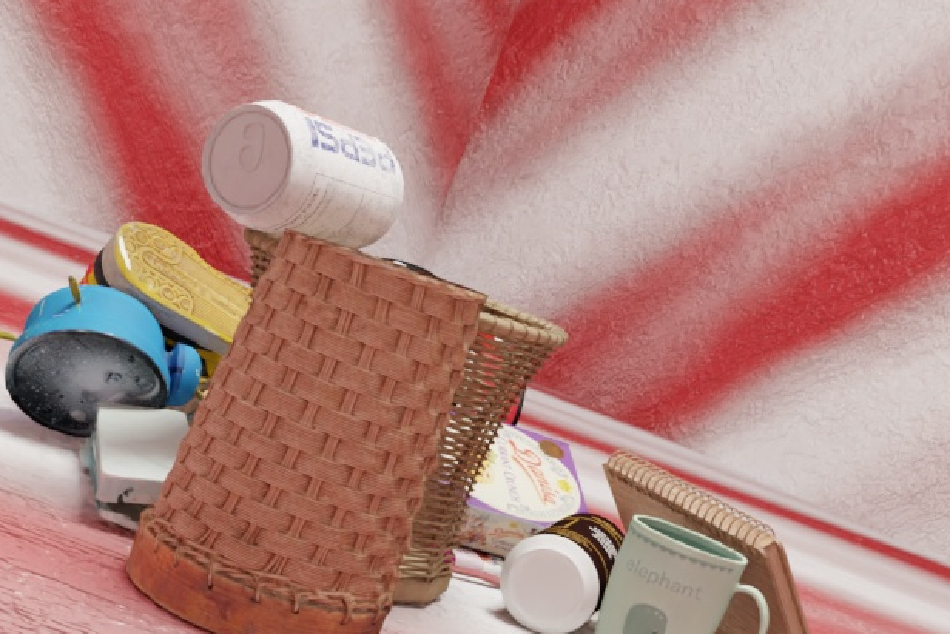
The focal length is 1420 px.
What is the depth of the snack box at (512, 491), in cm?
116.1
